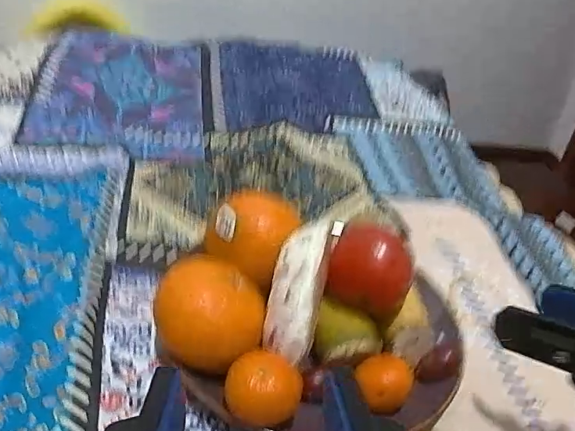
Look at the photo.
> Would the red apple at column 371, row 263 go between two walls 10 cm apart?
Yes.
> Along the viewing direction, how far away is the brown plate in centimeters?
23.6
